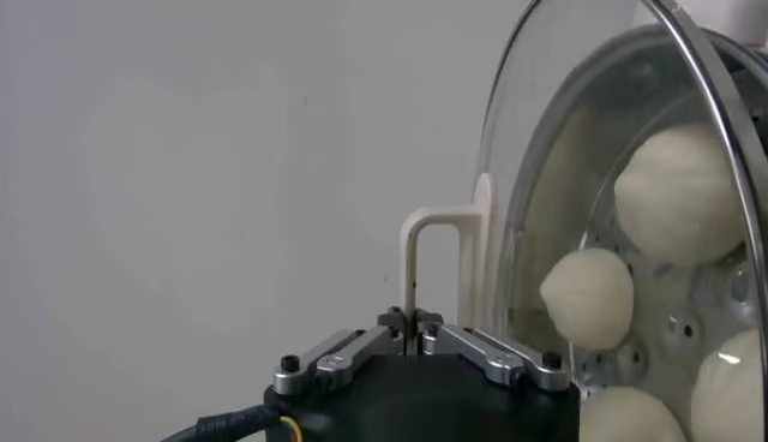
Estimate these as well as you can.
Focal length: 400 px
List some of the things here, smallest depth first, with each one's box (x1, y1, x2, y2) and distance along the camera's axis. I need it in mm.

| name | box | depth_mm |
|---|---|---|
| white steamed bun | [614, 124, 742, 265] | 208 |
| white steamed bun | [580, 387, 685, 442] | 230 |
| white steamed bun | [540, 249, 634, 350] | 278 |

